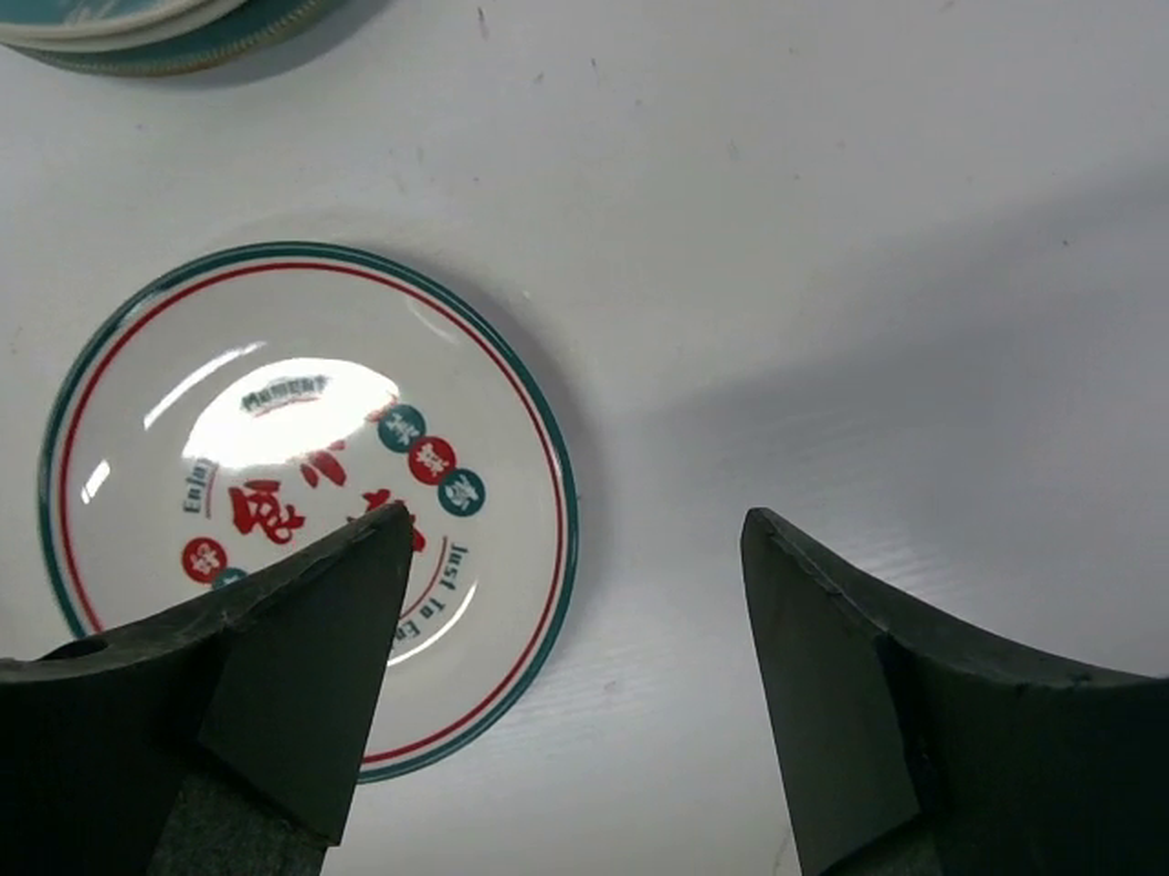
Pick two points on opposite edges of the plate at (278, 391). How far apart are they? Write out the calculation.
Physical size ≈ 19.7 cm
Edge pixels: (75, 366), (564, 615)
Size in the image = √((564 − 75)² + (615 − 366)²) = 549 px
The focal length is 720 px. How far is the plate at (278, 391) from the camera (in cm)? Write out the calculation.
Distance = focal length × physical size ÷ size in the image = 720 × 19.7 ÷ 549 = 25.8 cm
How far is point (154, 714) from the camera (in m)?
0.066
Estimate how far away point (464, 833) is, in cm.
28.6
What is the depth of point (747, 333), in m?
0.258
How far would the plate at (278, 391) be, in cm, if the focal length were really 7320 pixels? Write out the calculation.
Distance = focal length × physical size ÷ size in the image = 7320 × 19.7 ÷ 549 = 262.7 cm
